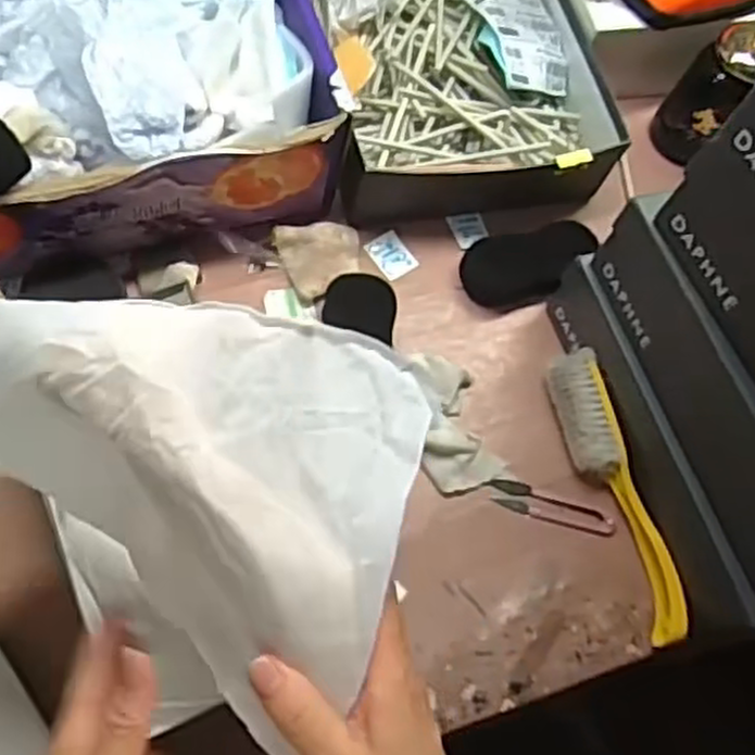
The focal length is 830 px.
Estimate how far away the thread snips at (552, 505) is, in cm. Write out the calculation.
Edge pixels: (487, 485), (615, 532)
Actual span across the view: about 11.2 cm
Span in pixels = sqrt((615 - 487)^2 + (532 - 485)^2) = 136 px
Distance from the camera = focal length * actual span / span in pixels = 830 * 11.2 / 136 = 68.4 cm
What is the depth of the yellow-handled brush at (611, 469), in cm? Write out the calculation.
Edge pixels: (561, 355), (673, 644)
Actual span across the view: about 25.0 cm
Span in pixels = sqrt((673 - 561)^2 + (644 - 355)^2) = 310 px
Distance from the camera = focal length * actual span / span in pixels = 830 * 25.0 / 310 = 66.9 cm
